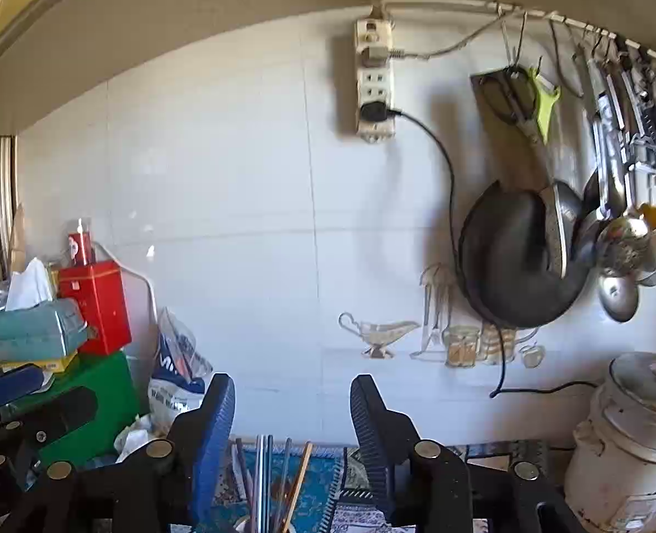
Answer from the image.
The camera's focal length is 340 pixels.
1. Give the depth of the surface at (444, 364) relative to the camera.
53.1 centimeters
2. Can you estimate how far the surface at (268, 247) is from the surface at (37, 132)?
74.6 centimeters
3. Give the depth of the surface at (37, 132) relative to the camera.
60.8 centimeters
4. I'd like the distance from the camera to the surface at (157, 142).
55.3 centimeters
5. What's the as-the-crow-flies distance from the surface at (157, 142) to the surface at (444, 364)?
64.9 centimeters
